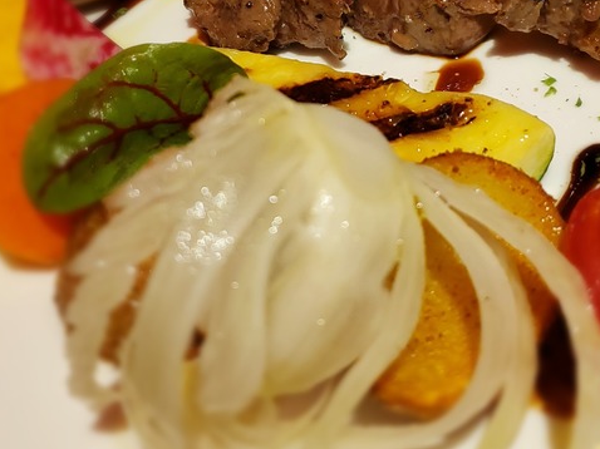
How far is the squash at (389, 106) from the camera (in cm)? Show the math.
Edges: (247, 77), (554, 136)
Actual span: about 5.8 cm
Span in pixels = sqrt((554 - 247)^2 + (136 - 77)^2) = 313 px
Focal length: about 1020 px
Depth = focal length * actual span / span in pixels = 1020 * 5.8 / 313 = 18.9 cm
